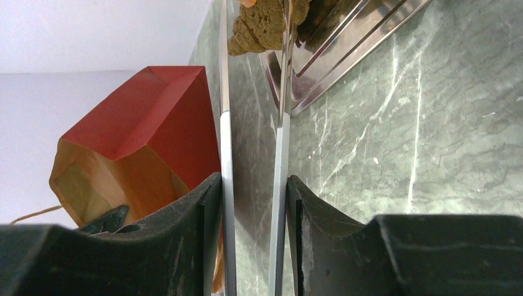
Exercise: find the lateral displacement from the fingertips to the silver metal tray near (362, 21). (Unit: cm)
8.2 cm right
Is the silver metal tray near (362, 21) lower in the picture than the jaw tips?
No
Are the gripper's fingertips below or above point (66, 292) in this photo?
Above
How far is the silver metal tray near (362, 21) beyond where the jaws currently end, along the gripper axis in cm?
Approx. 13.2 cm
